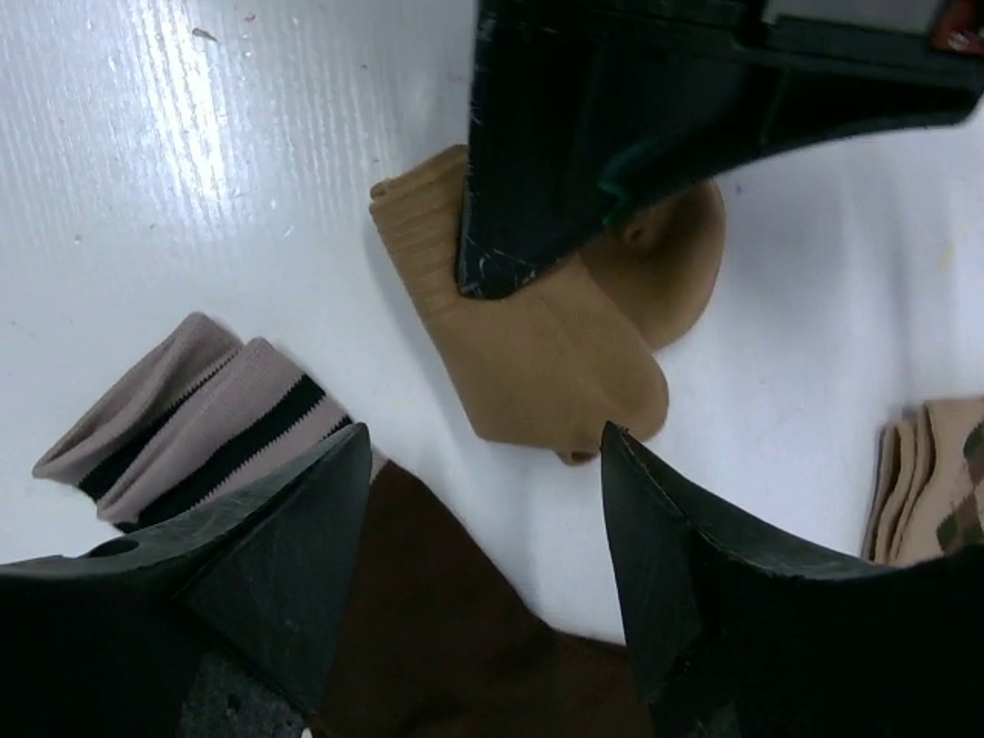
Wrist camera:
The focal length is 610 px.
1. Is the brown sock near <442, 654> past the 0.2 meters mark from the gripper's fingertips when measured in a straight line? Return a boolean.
False
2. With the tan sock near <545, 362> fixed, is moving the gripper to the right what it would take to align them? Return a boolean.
True
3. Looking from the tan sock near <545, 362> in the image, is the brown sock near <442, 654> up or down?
Down
